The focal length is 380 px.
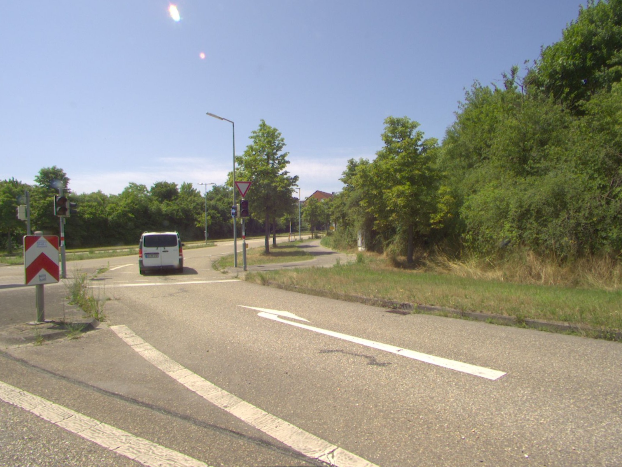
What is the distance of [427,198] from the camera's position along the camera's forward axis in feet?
64.5

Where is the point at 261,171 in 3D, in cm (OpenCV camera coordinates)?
(-339, -405, 2592)

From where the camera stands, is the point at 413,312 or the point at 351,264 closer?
the point at 413,312

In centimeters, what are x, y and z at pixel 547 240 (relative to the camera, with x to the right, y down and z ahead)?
(807, 25, 1344)

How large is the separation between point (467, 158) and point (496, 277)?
1155cm

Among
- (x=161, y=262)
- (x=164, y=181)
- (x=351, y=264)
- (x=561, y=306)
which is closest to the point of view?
(x=561, y=306)

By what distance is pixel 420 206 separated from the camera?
1643 centimetres

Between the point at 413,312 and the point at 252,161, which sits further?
the point at 252,161

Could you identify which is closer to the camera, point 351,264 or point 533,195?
point 533,195

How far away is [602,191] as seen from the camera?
41.9 feet

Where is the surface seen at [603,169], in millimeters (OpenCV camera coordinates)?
(9792, -2041, 13340)

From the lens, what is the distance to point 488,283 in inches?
472

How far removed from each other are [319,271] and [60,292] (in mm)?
8526

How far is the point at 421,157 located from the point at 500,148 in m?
3.59

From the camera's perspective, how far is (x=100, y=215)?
2189 inches

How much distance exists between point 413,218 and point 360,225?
296 inches

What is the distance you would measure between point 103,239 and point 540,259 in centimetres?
5836

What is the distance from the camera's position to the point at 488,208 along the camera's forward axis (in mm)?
16033

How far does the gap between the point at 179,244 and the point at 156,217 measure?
174 feet

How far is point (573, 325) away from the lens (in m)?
6.30

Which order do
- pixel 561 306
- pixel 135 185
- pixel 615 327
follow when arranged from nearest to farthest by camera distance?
pixel 615 327 < pixel 561 306 < pixel 135 185

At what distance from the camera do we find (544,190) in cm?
1321

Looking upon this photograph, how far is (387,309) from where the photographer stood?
8.35m
